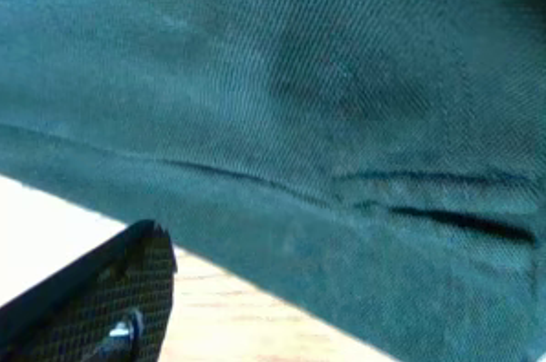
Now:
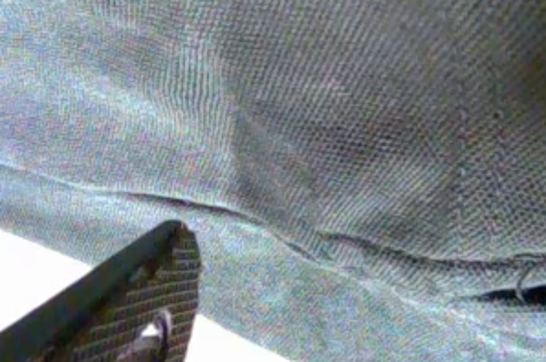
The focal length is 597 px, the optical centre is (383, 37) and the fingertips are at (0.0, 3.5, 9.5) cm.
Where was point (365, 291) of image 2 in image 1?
[360, 239]
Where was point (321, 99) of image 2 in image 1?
[331, 80]
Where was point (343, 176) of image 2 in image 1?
[354, 132]
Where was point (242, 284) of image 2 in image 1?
[256, 239]
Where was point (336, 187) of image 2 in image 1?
[349, 140]
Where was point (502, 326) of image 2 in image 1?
[470, 252]
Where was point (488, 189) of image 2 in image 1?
[464, 124]
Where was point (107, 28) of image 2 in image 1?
[161, 25]
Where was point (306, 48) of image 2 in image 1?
[321, 40]
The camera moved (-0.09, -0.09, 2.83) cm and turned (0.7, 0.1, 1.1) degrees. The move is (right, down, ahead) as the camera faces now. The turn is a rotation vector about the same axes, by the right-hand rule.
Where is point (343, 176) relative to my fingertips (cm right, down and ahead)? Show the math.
Match in image 1: (354, 132)
Lens distortion: small
With the camera's turn undone = (354, 132) rotated by (-0.7, -0.1, -1.1) degrees = (355, 140)
Parallax in y = 140 - 176 = -36 px
Pixels from centre = 140 - 37 = 103 px
Depth = (focal length * move down - pixels from centre * move ahead) / parallax = (597 * (-0.09) - 103 * 2.83) / (-36) = (-53.73 - 291.49) / (-36) = -345.22 / (-36) = 9.6 cm
Right of the camera = (x - centre x) * depth / focal length = (343 - 383) * 9.6 / 597 = -0.6 cm
Down from the camera = (y - centre y) * depth / focal length = (176 - 37) * 9.6 / 597 = 2.2 cm
From the fingertips = (right, down, depth) - fingertips = (-0.6, 2.2, 9.6) - (0.0, 3.5, 9.5) = (-0.6, -1.3, 0.1) cm
If I closed now, would that point be between the fingertips? maybe
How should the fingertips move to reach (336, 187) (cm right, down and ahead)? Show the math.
Match in image 1: (349, 140)
Lens distortion: small
With the camera's turn undone = (349, 140) rotated by (-0.7, -0.1, -1.1) degrees = (350, 148)
Parallax in y = 148 - 187 = -39 px
Pixels from centre = 148 - 37 = 111 px
Depth = (focal length * move down - pixels from centre * move ahead) / parallax = (597 * (-0.09) - 111 * 2.83) / (-39) = (-53.73 - 314.13) / (-39) = -367.86 / (-39) = 9.4 cm
Right of the camera = (x - centre x) * depth / focal length = (336 - 383) * 9.4 / 597 = -0.7 cm
Down from the camera = (y - centre y) * depth / focal length = (187 - 37) * 9.4 / 597 = 2.4 cm
From the fingertips = (right, down, depth) - fingertips = (-0.7, 2.4, 9.4) - (0.0, 3.5, 9.5) = (-0.7, -1.1, -0.1) cm
If I closed now, would that point be between the fingertips? maybe
